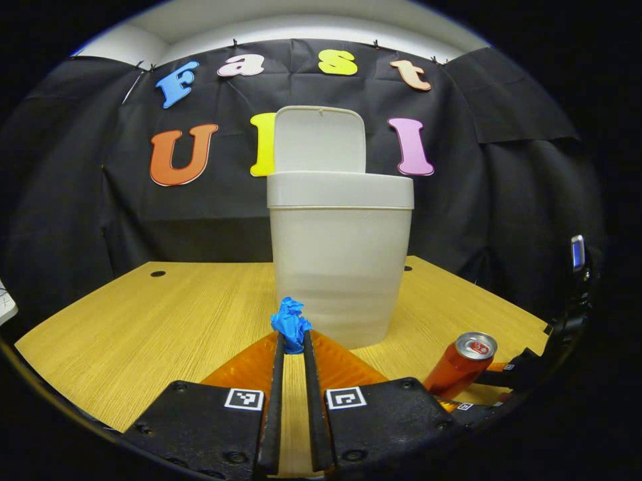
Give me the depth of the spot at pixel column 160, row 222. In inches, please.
The camera is 23.8in from the spot at pixel column 160, row 222.

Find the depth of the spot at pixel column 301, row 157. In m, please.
It's roughly 0.380m from the lens.

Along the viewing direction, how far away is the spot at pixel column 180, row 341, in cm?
It's roughly 25.7cm from the lens.

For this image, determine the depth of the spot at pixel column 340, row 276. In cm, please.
It's about 24.9cm away.

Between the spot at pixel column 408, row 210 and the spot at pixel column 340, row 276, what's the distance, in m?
My estimate is 0.123m.

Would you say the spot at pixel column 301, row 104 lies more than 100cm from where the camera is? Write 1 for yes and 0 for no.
0

